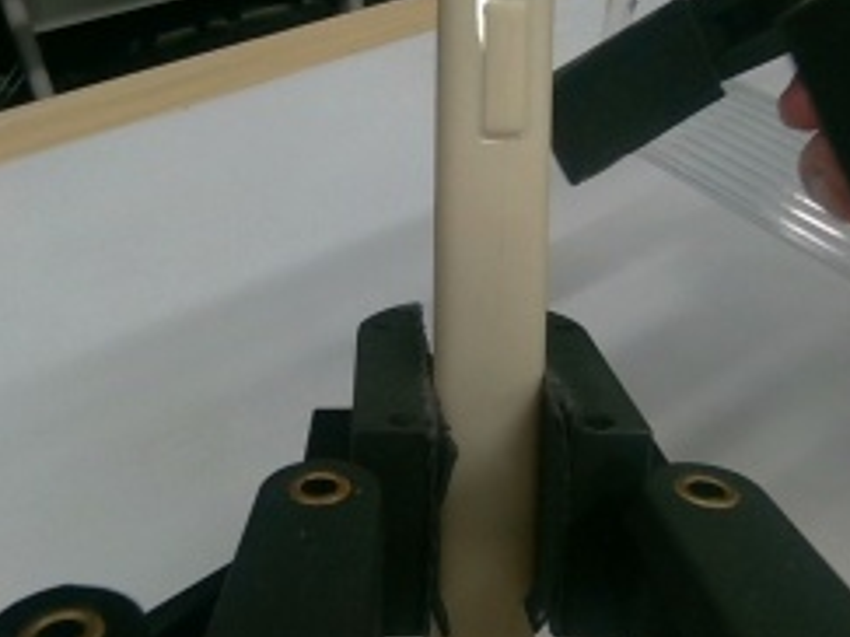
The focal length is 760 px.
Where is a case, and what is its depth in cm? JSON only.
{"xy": [494, 166], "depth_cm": 8.4}
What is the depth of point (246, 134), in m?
0.36
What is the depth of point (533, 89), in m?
0.08
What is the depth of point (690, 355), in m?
0.26
